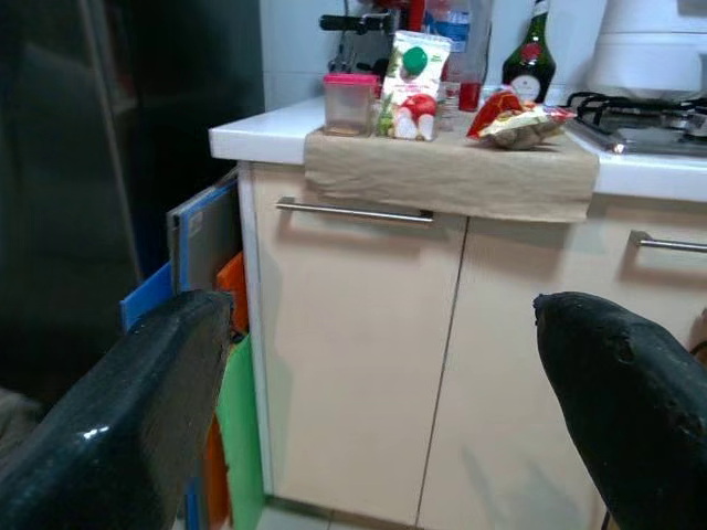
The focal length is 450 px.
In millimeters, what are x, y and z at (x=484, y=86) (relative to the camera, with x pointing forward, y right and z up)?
(871, 262, 338)

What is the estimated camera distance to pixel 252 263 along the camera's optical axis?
0.657 metres

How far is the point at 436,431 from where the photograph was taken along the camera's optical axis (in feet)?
2.357

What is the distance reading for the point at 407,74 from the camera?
1.722ft

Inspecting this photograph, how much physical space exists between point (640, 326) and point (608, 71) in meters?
0.824

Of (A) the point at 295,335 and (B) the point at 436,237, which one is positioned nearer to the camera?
(B) the point at 436,237

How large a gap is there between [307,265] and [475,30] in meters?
0.513

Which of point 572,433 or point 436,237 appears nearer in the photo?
point 572,433

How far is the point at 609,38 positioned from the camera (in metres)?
0.714

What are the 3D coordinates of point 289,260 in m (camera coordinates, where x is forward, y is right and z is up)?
(0.648, -0.088, -0.001)

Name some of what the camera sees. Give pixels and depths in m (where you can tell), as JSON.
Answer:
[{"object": "green cap", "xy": [414, 60], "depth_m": 0.512}, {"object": "brown cloth", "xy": [454, 172], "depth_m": 0.523}, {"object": "pink lid", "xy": [350, 78]}, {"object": "shiny snack bag", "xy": [513, 119], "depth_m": 0.480}, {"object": "dark glass bottle", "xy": [534, 60]}]

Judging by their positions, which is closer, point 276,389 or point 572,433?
point 572,433

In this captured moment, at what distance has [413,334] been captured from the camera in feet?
2.138

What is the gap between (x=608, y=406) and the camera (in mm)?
75

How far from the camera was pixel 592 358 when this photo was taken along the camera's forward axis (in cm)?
7.9

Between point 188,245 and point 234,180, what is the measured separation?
0.138 meters

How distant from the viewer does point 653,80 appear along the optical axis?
2.250 ft

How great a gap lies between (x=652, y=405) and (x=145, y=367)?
0.074m
